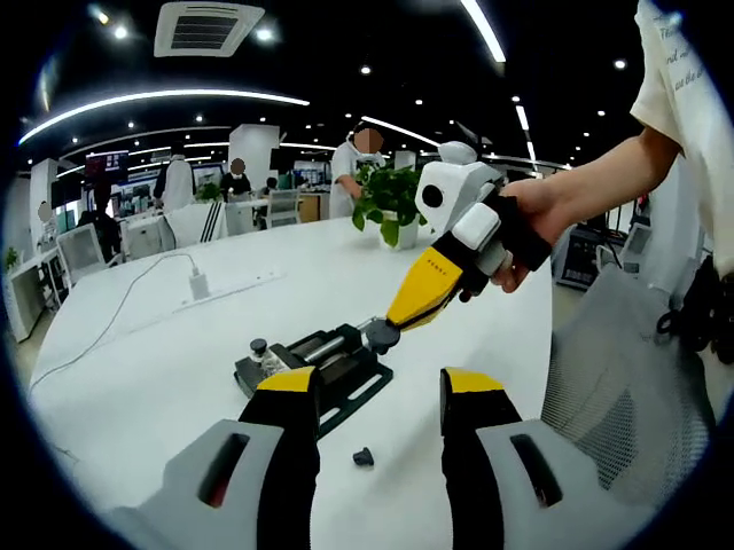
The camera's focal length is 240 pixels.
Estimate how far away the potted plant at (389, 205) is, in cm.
80.2
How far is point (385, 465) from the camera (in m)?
0.159
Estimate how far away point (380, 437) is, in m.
0.189
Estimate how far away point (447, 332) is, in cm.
36.3
